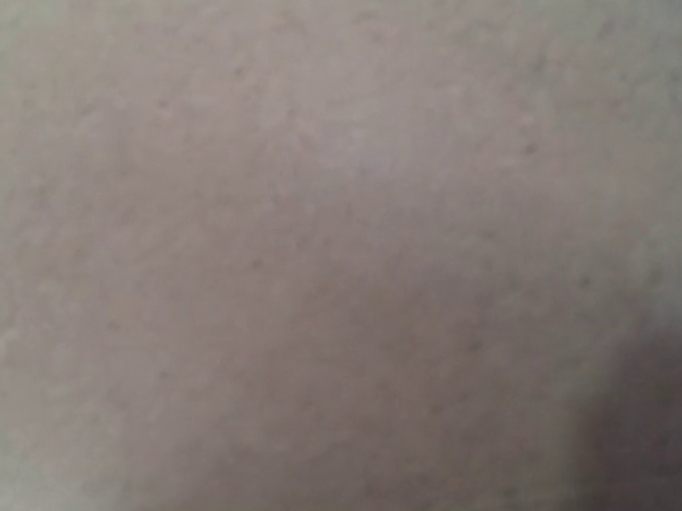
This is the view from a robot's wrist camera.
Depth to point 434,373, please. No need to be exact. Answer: about 4in
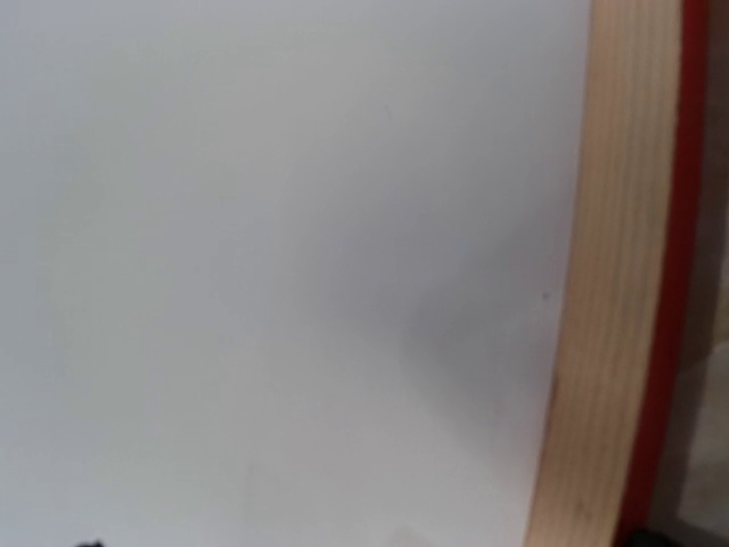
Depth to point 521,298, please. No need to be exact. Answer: about 5in
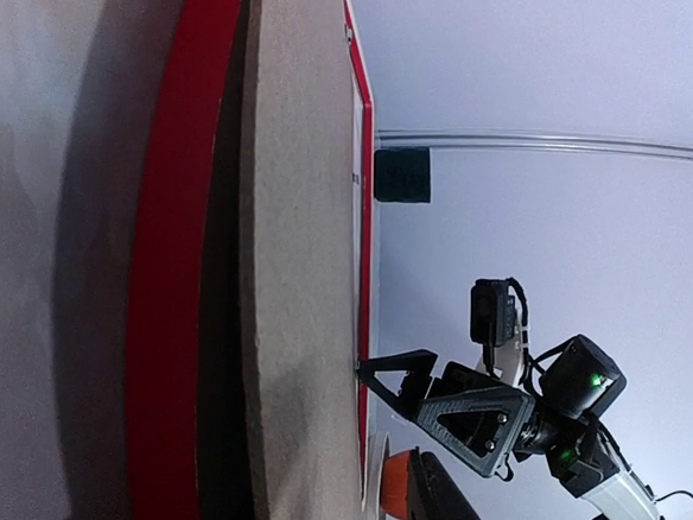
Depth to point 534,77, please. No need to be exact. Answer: about 22in
